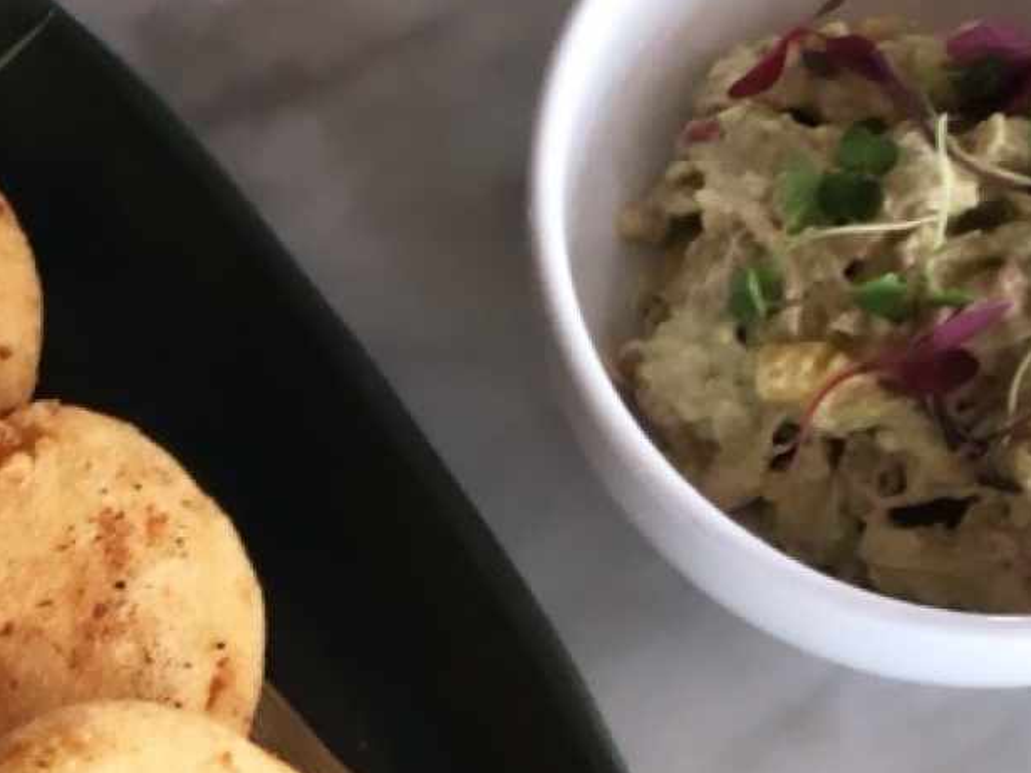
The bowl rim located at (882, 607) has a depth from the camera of 45.5 cm.
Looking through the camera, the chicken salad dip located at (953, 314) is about 47.2 cm away.
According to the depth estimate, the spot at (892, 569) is 47.9 cm from the camera.
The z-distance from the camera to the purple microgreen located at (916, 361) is 47.2 cm.
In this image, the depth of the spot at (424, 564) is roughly 48.8 cm.
